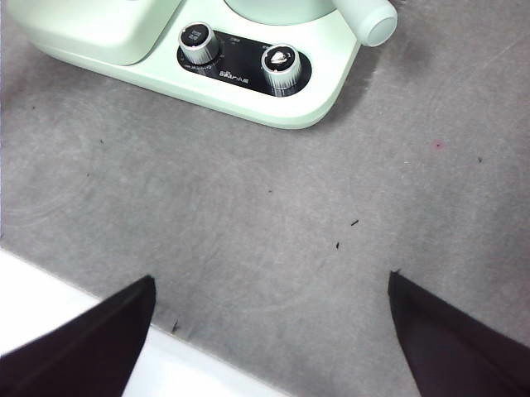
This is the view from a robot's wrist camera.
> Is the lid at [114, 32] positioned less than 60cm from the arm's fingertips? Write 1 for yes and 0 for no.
1
